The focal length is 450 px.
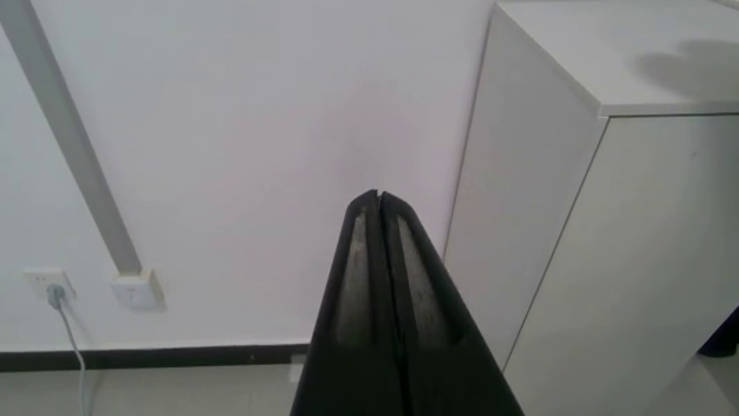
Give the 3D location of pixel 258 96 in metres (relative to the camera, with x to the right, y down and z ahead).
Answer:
(-0.148, -0.148, 0.601)

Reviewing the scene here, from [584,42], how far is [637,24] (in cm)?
7.9

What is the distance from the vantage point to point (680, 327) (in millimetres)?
535

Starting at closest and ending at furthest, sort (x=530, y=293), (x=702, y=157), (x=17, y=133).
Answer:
(x=702, y=157) → (x=530, y=293) → (x=17, y=133)

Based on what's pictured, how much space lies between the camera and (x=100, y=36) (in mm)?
536

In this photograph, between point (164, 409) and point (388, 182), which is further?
point (164, 409)

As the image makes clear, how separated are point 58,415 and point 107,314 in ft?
0.829

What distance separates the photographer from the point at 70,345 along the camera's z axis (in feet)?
2.924

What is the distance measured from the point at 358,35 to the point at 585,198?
335 millimetres

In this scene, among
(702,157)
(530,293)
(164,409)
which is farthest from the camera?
(164,409)

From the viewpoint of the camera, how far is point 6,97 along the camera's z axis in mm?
567

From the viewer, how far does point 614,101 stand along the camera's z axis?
343mm

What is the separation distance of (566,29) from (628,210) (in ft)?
0.631

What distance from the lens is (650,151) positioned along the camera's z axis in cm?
35.8

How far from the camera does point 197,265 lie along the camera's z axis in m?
0.779

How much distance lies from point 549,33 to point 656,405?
0.714m

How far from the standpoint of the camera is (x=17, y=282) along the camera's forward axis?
30.36 inches

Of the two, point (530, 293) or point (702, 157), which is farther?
point (530, 293)

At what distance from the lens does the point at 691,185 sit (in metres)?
0.383

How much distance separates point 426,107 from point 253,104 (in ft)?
0.768

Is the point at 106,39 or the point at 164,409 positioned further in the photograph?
the point at 164,409

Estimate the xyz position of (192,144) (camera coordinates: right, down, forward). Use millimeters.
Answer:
(-253, -89, 634)

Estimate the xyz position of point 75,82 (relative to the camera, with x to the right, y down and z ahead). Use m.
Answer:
(-0.378, -0.161, 0.566)
